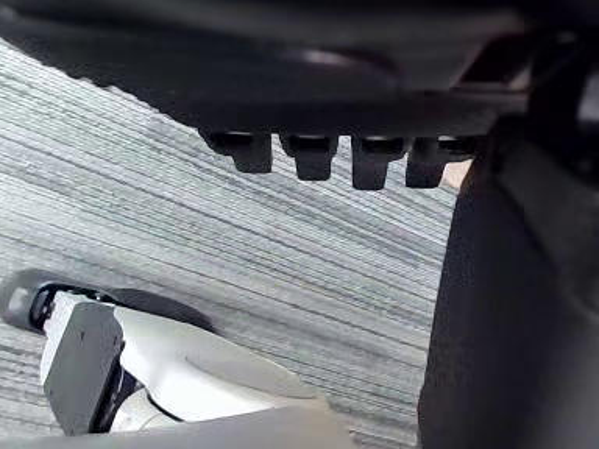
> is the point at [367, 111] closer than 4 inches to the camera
Yep.
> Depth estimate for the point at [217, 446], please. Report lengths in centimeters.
8.1 centimeters.
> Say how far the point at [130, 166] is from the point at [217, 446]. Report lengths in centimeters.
45.0 centimeters.
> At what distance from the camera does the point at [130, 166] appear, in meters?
0.492 meters.
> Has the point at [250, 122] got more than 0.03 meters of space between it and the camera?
Yep.
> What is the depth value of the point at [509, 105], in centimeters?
5.9 centimeters.
